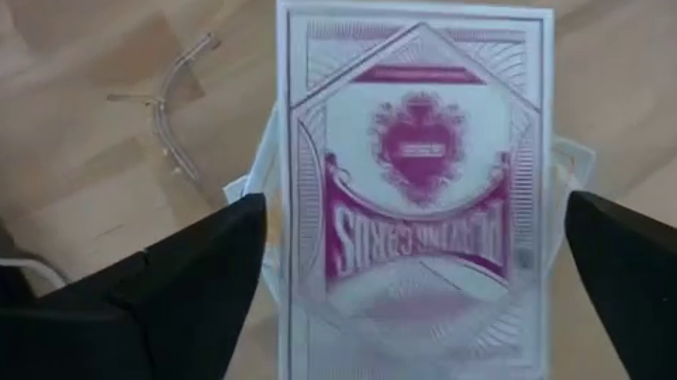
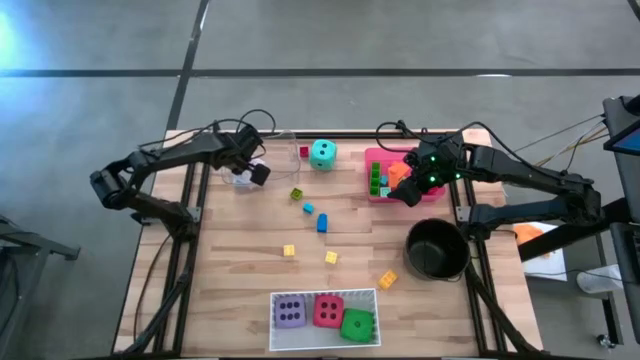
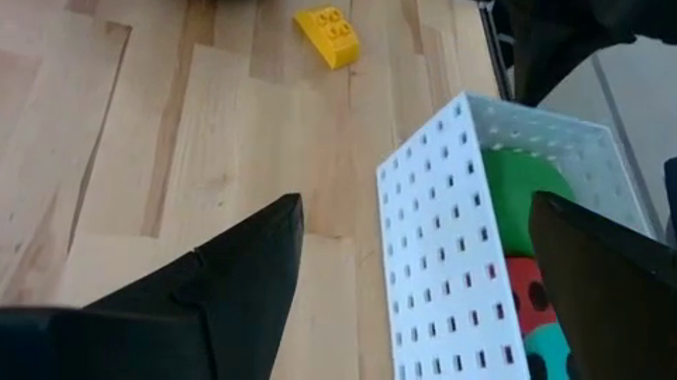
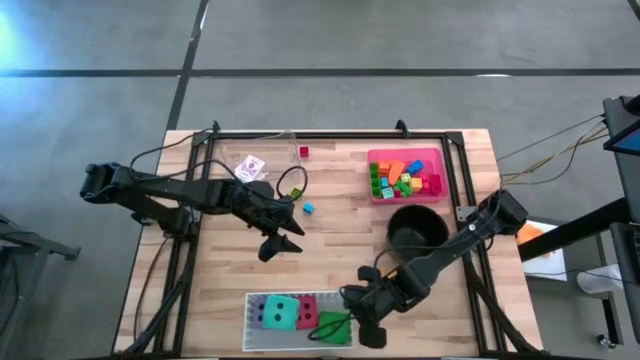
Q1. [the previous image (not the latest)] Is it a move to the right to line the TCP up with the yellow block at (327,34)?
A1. no

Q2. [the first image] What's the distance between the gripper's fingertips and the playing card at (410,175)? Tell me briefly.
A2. Around 9 mm, I'd say.

